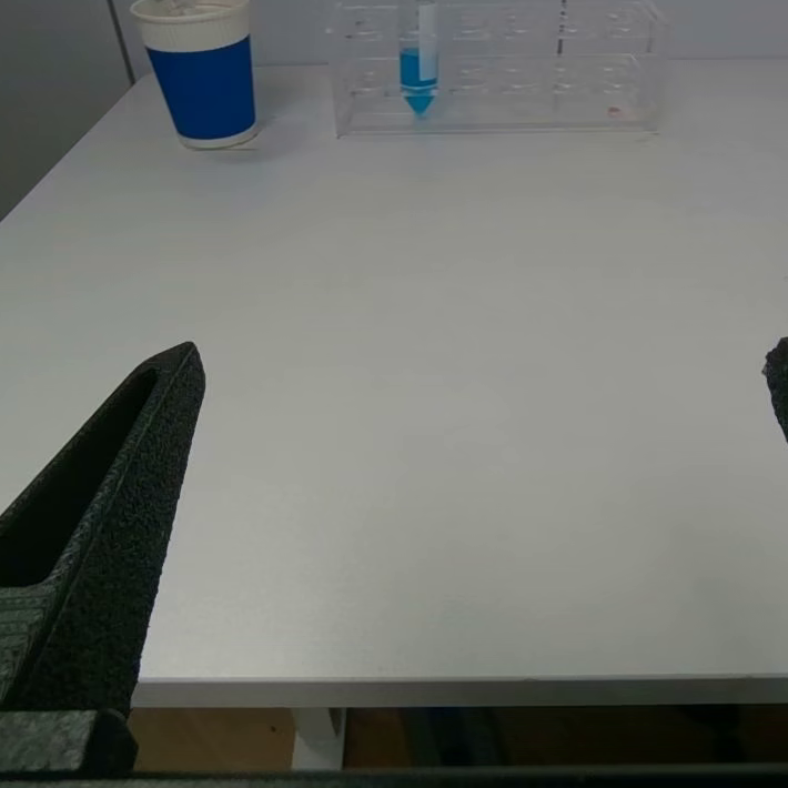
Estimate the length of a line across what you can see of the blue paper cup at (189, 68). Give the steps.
Physical span ≈ 6.5 cm
Edge pixels: (155, 71), (251, 65)
Span in the image = √((251 - 155)² + (71 - 65)²) = 96 px
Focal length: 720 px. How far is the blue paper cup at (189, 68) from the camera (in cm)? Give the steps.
Depth = focal length × physical span / span in the image = 720 × 6.5 / 96 = 48.8 cm
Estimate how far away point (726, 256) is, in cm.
39.7
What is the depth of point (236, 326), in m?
0.360
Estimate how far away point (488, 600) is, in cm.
24.1
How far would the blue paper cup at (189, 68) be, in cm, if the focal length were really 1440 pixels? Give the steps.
Depth = focal length × physical span / span in the image = 1440 × 6.5 / 96 = 97.5 cm
